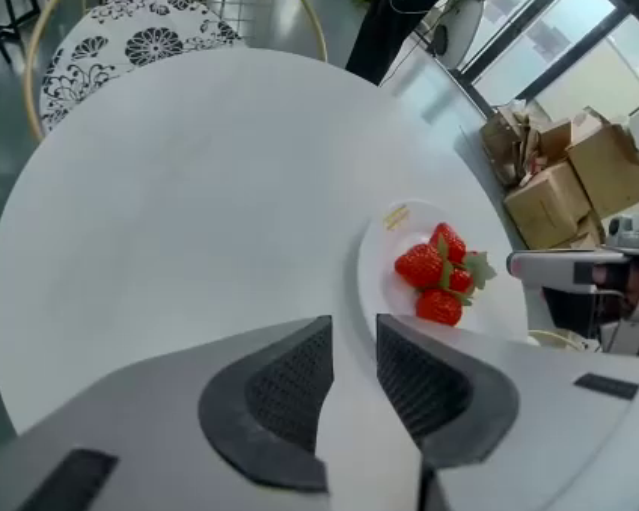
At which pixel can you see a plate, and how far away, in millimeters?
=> column 383, row 252, 185 mm
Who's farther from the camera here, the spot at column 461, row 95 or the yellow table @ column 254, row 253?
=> I don't see the yellow table anywhere in the frame.
